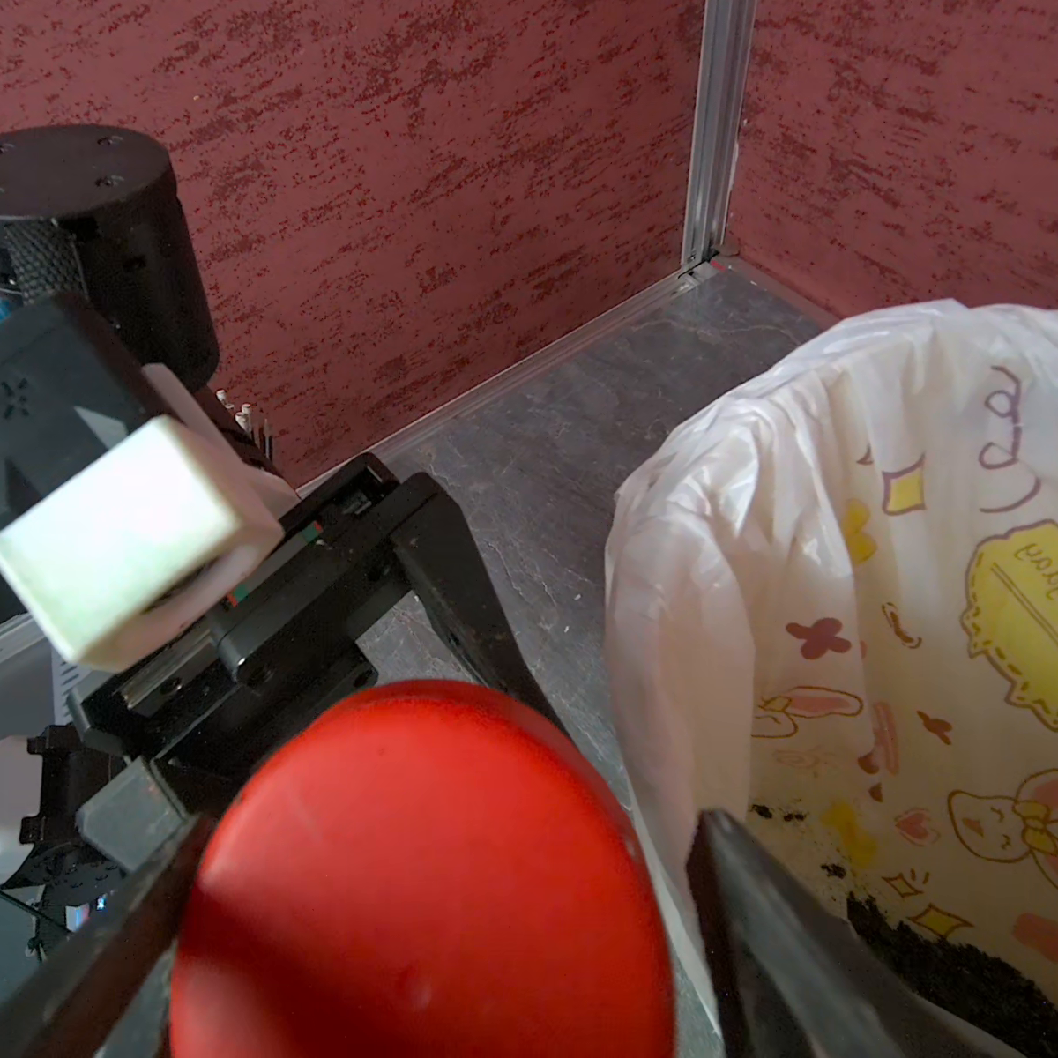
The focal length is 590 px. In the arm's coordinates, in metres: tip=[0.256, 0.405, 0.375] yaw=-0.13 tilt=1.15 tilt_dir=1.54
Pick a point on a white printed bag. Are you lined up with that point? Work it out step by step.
White printed bag: pixel (942, 569)
Spot straight below the gripper: (453, 856)
Error right in the picture ≈ 0.169 m
Error up in the picture ≈ 0.114 m
Picture right, in the arm's axes = (cos(yaw), sin(yaw)) = (cos(-0.13), sin(-0.13)) = (0.992, -0.130)
Picture up, in the arm's axes = (-sin(yaw), cos(yaw)) = (0.130, 0.992)
Move = error right * picture right + error up * picture up = 0.169 * (0.992, -0.130) + 0.114 * (0.130, 0.992) = (0.182, 0.091) m
Goal = tip + move = (0.256, 0.405) + (0.182, 0.091) = (0.438, 0.496) m
Length of the move = sqrt(0.182^2 + 0.091^2) = 0.203 m
Lined up (within 0.02 m)? 0.203 >= 0.02, so no
